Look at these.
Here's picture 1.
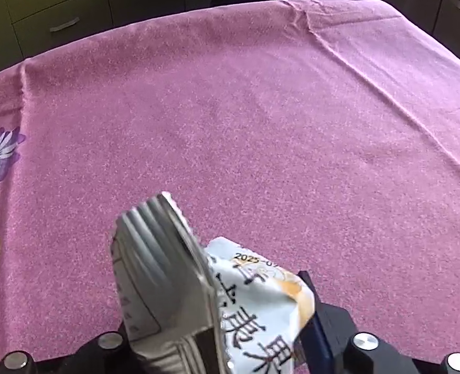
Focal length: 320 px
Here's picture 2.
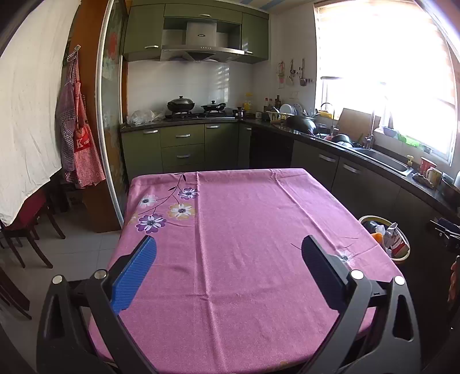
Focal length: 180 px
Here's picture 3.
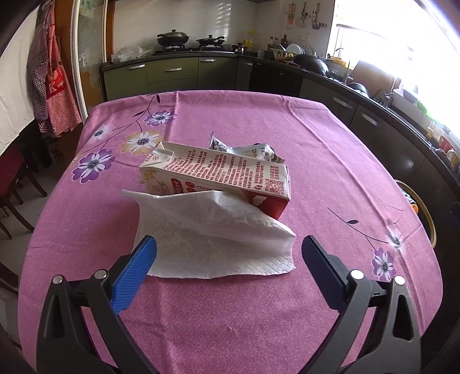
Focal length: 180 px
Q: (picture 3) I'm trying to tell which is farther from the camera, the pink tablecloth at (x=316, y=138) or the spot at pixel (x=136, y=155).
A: The pink tablecloth at (x=316, y=138) is farther.
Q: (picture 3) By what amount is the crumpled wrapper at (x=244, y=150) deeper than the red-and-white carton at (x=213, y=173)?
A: Roughly 56 mm farther from the camera.
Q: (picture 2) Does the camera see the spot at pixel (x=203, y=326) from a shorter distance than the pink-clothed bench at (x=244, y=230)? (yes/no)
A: yes
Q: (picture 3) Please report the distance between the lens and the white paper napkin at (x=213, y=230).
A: About 120 mm.
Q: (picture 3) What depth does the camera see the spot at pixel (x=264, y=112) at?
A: It's about 356 mm away.
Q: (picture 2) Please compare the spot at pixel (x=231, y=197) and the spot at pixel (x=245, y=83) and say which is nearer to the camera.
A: It's the spot at pixel (x=231, y=197).
